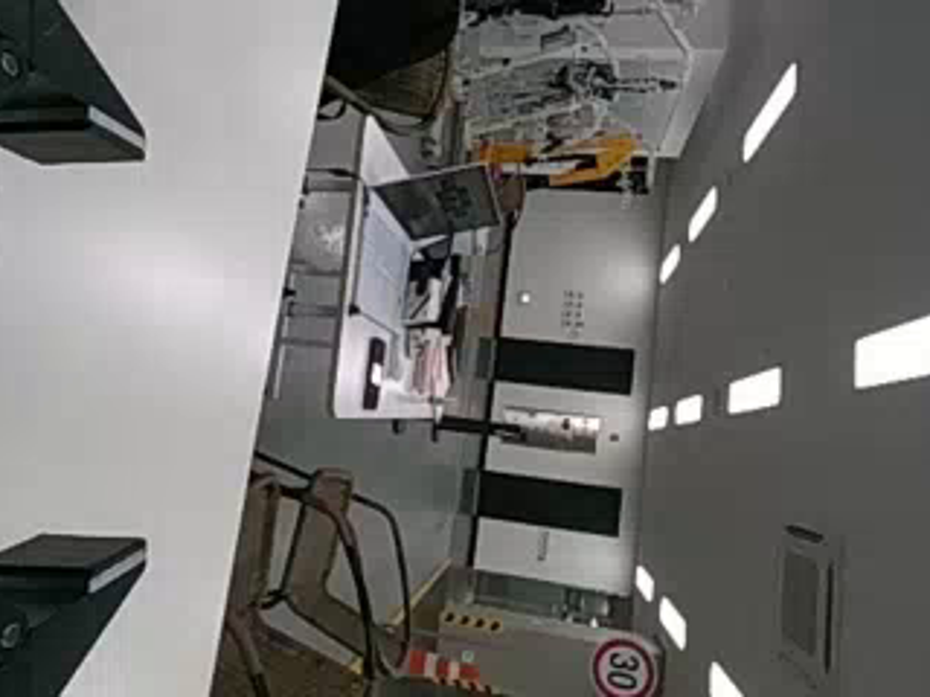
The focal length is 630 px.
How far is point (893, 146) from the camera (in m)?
3.29
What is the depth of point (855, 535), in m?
3.21
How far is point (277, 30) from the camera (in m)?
0.59
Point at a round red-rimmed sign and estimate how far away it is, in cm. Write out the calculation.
Pixel: (623, 663)
Opposite edges: (594, 667), (655, 667)
Apparent size = 655 − 594 = 61 px
Real size ≈ 41.3 cm
Distance from the camera = focal length × real size / apparent size = 630 × 41.3 / 61 = 426.5 cm
